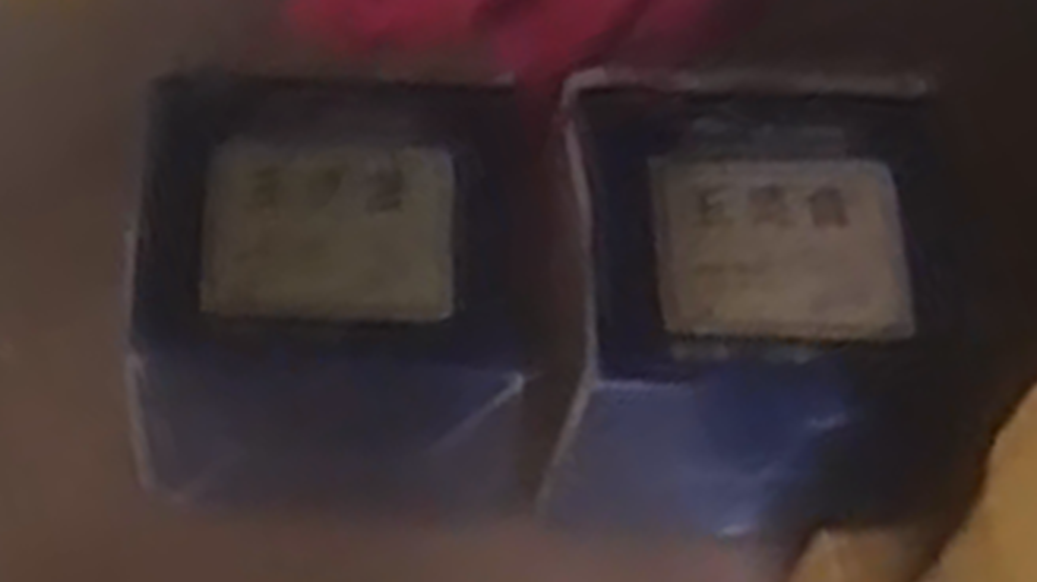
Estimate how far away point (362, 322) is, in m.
0.60
